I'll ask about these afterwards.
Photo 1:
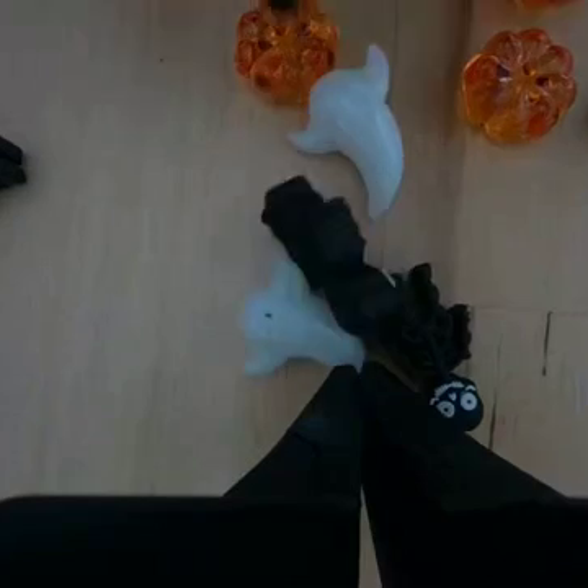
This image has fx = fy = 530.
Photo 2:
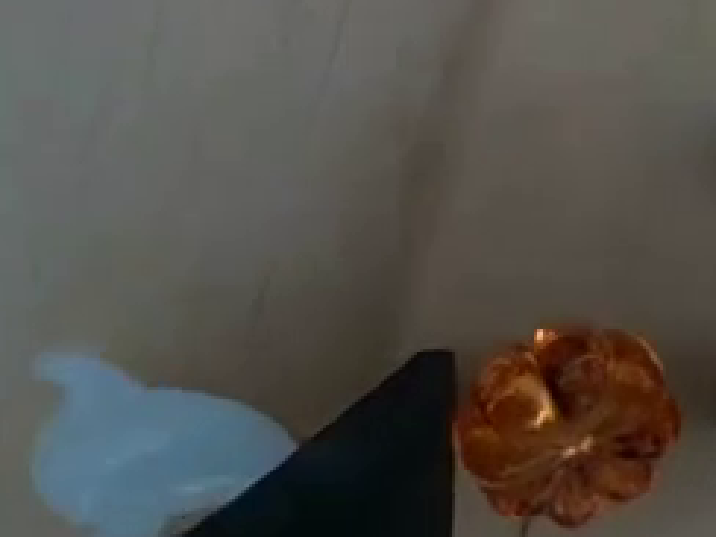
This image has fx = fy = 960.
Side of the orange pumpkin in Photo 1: right.
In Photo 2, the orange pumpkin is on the right.
